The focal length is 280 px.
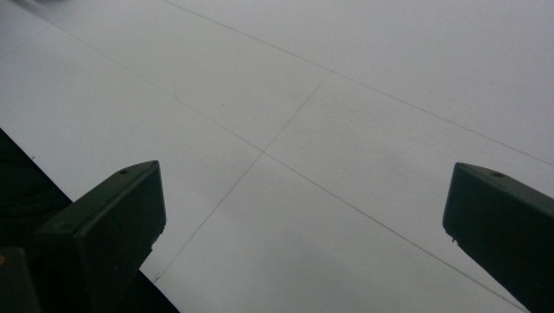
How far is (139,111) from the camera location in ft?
0.786

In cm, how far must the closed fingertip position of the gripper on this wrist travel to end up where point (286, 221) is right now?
7.5

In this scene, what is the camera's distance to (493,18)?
24.0 centimetres

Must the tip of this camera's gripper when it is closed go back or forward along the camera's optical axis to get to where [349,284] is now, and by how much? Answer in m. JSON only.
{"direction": "forward", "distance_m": 0.046}

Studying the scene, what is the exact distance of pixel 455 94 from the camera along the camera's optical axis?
21.0 centimetres

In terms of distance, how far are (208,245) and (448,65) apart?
225 millimetres

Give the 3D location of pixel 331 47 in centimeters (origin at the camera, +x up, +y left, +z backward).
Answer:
(9.6, -4.9, -24.8)

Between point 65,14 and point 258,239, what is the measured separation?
34.7 cm

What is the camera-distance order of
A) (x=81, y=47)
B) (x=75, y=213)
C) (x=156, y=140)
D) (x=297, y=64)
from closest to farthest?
(x=75, y=213) < (x=156, y=140) < (x=297, y=64) < (x=81, y=47)

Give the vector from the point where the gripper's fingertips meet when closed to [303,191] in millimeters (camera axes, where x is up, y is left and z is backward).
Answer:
(-14, -10, -76)

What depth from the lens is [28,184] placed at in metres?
0.222

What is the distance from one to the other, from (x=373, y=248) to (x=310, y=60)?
160mm

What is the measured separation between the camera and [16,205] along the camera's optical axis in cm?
21.5

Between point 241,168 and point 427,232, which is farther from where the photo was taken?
point 241,168

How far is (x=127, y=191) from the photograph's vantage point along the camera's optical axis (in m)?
0.073

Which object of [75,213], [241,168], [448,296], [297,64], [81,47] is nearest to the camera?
[75,213]

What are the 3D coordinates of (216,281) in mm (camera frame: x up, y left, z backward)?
(-74, 35, -168)

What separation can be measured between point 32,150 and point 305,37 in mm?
253

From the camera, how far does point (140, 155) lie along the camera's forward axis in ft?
0.713

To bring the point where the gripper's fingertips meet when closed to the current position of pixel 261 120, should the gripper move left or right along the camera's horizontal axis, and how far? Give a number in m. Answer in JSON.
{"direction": "left", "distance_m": 0.020}

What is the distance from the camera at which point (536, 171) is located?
0.577ft

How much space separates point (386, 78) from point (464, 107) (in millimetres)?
59

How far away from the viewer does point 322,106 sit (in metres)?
0.219

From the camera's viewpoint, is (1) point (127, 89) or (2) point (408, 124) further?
(1) point (127, 89)

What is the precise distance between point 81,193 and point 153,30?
0.180 m

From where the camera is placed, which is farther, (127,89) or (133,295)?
(127,89)

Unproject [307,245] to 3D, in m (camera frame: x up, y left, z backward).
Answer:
(-0.054, -0.019, -0.171)
